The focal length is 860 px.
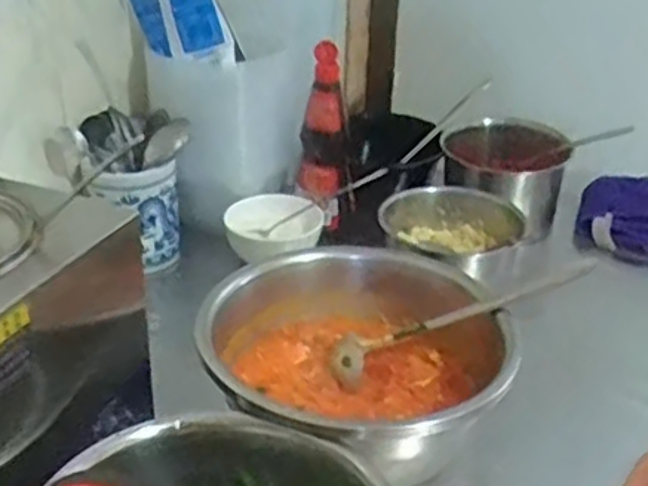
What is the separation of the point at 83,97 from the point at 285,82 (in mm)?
225

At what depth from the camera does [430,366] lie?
0.734 m

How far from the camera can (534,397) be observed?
767mm

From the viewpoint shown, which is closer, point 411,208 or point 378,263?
point 378,263

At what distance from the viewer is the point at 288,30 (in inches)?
40.11

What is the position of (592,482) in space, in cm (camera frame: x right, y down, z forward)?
(23.0, 20.5, 74.6)

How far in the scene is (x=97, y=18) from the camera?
2.923 feet

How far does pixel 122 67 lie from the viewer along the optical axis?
93.9 cm

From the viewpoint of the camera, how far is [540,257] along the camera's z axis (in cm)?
105.0

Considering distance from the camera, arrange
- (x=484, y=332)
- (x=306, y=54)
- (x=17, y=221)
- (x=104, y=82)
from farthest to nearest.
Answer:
1. (x=306, y=54)
2. (x=104, y=82)
3. (x=484, y=332)
4. (x=17, y=221)

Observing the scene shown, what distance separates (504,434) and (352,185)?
0.372 m

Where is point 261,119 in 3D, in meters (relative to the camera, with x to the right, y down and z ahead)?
(-0.070, -0.139, 0.963)

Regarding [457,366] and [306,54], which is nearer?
[457,366]

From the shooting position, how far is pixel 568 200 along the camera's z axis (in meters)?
1.088

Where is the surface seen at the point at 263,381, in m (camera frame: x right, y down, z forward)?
(-0.051, 0.116, 0.718)

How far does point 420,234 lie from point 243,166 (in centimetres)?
21.0

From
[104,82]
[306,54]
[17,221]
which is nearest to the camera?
[17,221]

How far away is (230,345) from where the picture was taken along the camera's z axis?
2.445ft

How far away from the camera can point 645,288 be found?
956 millimetres

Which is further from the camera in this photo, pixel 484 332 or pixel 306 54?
pixel 306 54

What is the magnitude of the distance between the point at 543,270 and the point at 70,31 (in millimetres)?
609

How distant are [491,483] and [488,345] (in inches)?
4.74

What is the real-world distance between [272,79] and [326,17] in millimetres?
153
